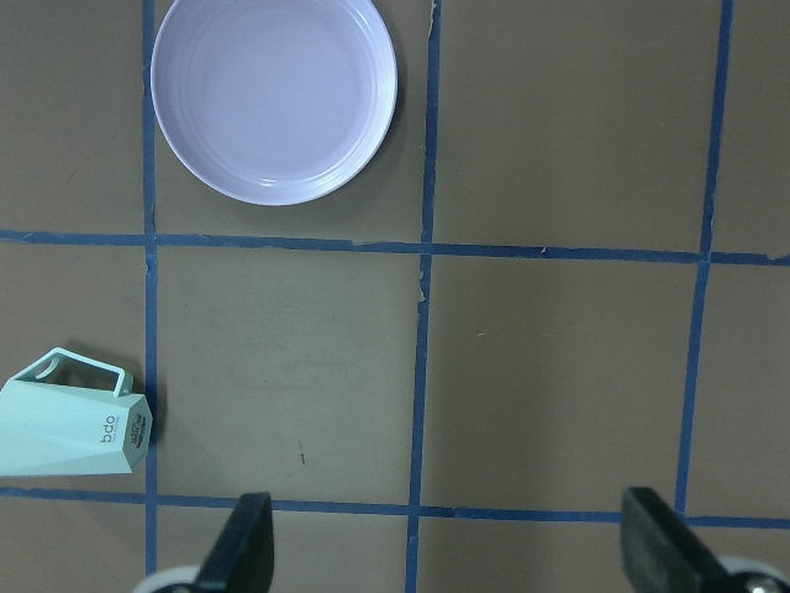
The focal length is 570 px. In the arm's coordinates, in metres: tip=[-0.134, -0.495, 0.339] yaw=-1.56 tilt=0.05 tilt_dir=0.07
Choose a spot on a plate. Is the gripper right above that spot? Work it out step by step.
Plate: pixel (273, 99)
Spot straight below the gripper: (417, 340)
Offset right in the picture ≈ -0.119 m
Offset up in the picture ≈ 0.209 m
Picture right, in the arm's axes = (cos(yaw), sin(yaw)) = (cos(-1.56), sin(-1.56)) = (0.011, -1.000)
Picture up, in the arm's axes = (-sin(yaw), cos(yaw)) = (1.000, 0.011)
Move = offset right · picture right + offset up · picture up = -0.119 · (0.011, -1.000) + 0.209 · (1.000, 0.011) = (0.208, 0.121) m
Goal = tip + move = (-0.134, -0.495) + (0.208, 0.121) = (0.074, -0.374) m
Distance to move = √(0.208² + 0.121²) = 0.241 m
Lined up (within 0.02 m)? 0.241 ≥ 0.02, so no
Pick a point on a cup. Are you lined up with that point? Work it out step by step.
Cup: pixel (68, 433)
Spot straight below the gripper: (417, 340)
Offset right in the picture ≈ -0.278 m
Offset up in the picture ≈ -0.061 m
Picture right, in the arm's axes = (cos(yaw), sin(yaw)) = (cos(-1.56), sin(-1.56)) = (0.011, -1.000)
Picture up, in the arm's axes = (-sin(yaw), cos(yaw)) = (1.000, 0.011)
Move = offset right · picture right + offset up · picture up = -0.278 · (0.011, -1.000) + (-0.061) · (1.000, 0.011) = (-0.064, 0.277) m
Goal = tip + move = (-0.134, -0.495) + (-0.064, 0.277) = (-0.198, -0.218) m
Distance to move = √((-0.064)² + 0.277²) = 0.284 m
Lined up (within 0.02 m)? 0.284 ≥ 0.02, so no
